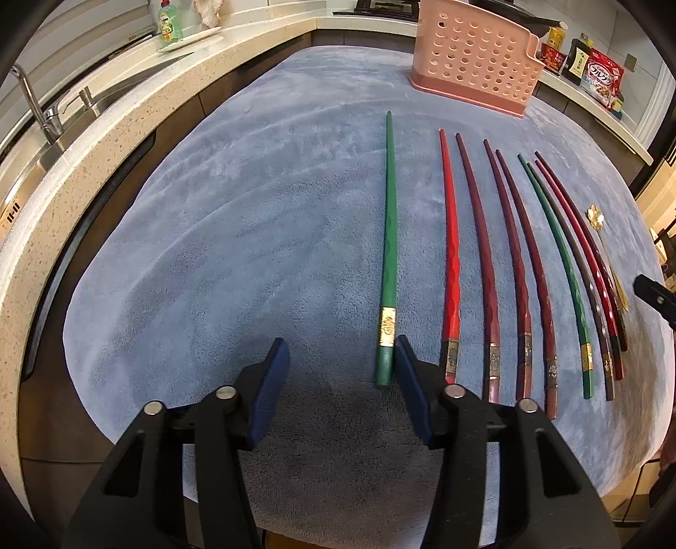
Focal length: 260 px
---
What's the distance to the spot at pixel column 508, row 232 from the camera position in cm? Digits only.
15.9
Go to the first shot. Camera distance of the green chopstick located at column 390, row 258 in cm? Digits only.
14.6
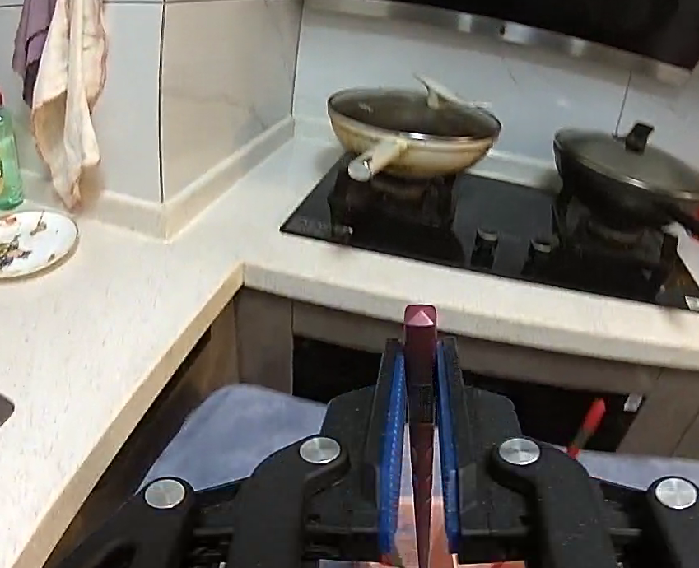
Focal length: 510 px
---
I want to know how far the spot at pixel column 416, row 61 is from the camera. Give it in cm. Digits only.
109.0
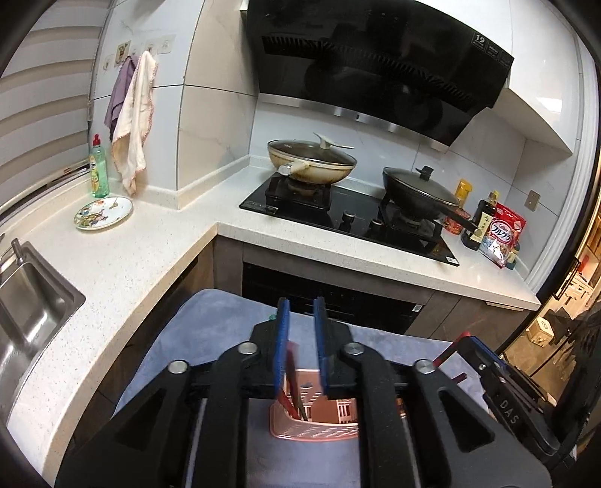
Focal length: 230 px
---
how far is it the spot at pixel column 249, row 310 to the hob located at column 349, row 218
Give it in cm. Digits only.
41.9
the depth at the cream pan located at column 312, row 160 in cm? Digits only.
67.2
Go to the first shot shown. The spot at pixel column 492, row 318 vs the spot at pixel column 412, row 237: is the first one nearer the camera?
yes
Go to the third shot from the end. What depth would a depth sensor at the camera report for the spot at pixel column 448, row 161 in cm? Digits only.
19.0
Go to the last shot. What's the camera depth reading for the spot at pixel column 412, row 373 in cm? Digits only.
6.3
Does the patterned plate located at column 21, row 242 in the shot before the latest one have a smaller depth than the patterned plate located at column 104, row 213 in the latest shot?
no
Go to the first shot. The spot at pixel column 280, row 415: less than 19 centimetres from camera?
yes
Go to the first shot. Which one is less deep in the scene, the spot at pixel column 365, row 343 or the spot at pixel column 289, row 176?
spot at pixel column 365, row 343
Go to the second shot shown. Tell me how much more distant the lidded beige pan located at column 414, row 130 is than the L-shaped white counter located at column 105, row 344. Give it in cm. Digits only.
24.5
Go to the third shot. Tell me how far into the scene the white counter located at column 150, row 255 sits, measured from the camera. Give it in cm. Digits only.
42.8
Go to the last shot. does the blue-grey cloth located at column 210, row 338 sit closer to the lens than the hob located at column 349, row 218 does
yes
